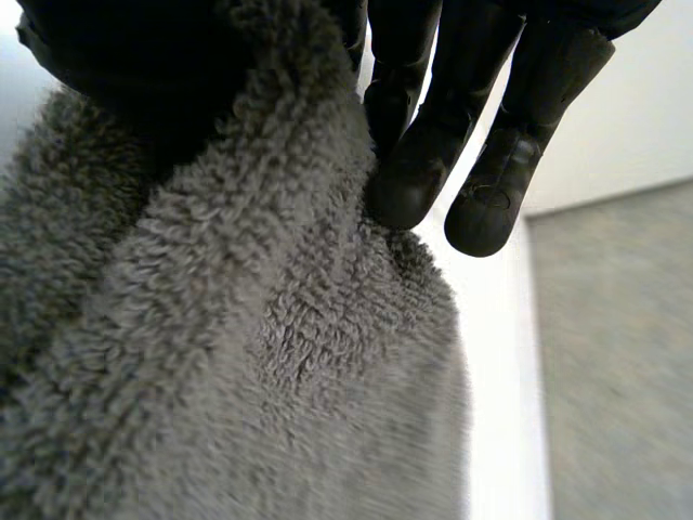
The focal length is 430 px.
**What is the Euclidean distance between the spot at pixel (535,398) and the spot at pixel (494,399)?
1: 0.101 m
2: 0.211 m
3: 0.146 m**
3

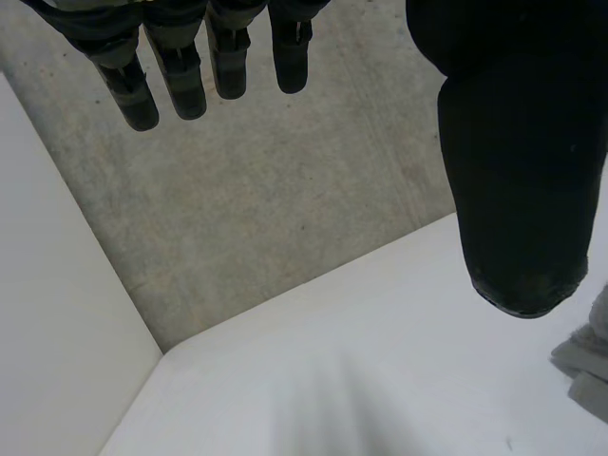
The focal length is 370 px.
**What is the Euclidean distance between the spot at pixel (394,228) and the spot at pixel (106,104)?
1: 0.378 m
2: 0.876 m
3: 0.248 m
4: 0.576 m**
4

